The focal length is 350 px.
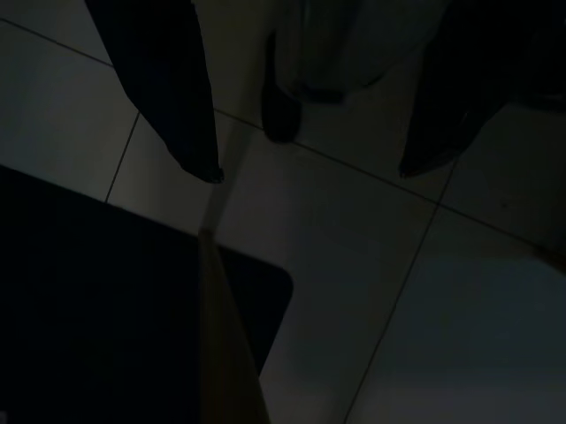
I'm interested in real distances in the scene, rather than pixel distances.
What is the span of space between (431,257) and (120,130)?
629mm

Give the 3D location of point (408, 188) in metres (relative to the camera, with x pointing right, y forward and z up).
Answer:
(0.237, 0.666, 0.053)

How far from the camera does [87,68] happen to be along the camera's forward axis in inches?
23.26

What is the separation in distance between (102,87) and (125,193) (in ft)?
0.60

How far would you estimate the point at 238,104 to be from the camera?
0.62 meters

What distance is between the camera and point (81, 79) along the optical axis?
59.2 centimetres

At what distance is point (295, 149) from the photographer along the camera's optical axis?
2.087ft

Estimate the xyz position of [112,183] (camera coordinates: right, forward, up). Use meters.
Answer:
(-0.305, 0.620, 0.059)

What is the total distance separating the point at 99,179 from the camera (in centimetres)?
61.7

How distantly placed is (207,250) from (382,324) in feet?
1.33

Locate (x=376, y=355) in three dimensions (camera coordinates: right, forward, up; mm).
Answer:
(192, 722, -290)

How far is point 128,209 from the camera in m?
0.63

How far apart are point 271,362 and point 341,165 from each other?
1.356 feet

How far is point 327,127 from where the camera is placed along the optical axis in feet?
2.08

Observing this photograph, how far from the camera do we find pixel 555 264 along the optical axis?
0.69 m

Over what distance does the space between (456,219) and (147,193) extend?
1.935 feet

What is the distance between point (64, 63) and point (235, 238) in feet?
1.37

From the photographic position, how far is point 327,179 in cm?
64.9
